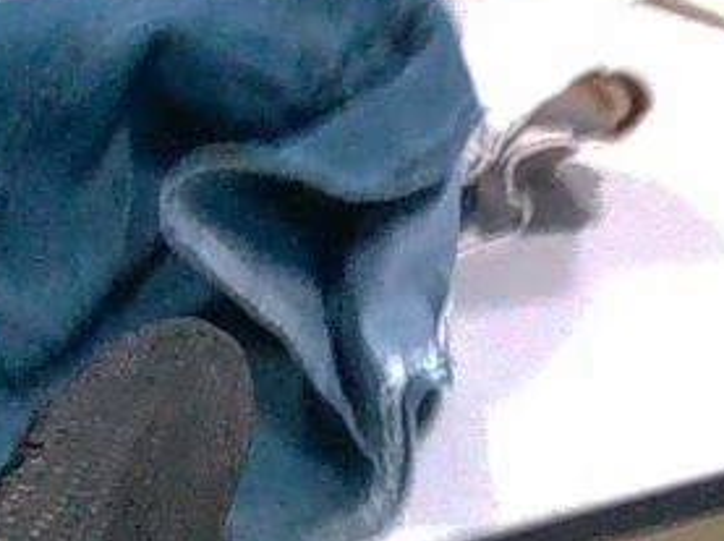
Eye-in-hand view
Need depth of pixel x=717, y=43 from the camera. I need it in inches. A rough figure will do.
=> Roughly 24 in.
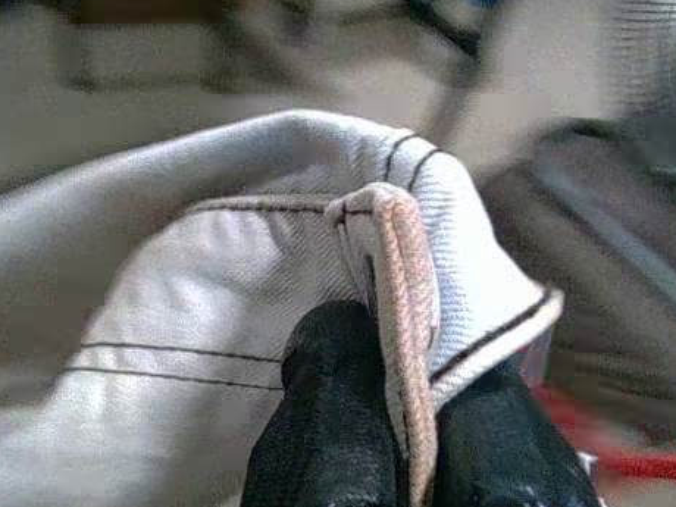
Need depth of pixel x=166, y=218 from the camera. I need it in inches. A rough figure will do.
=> Roughly 5 in.
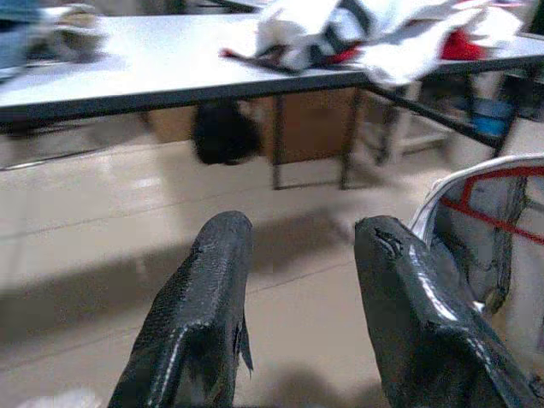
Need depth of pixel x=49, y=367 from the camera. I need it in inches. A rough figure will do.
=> Roughly 32 in.
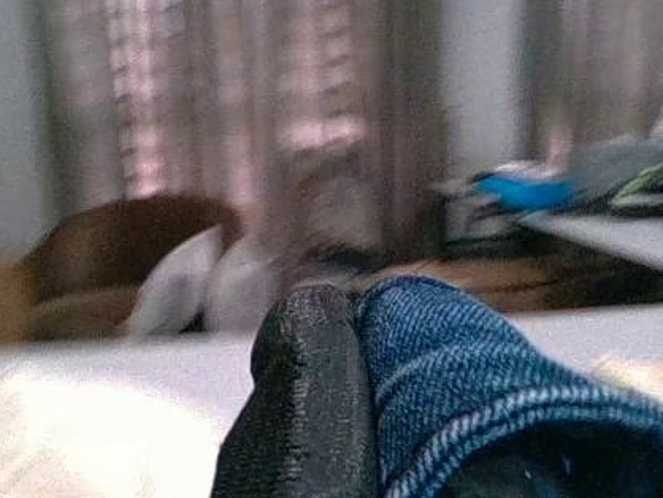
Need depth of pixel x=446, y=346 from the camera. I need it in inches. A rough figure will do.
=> Roughly 3 in.
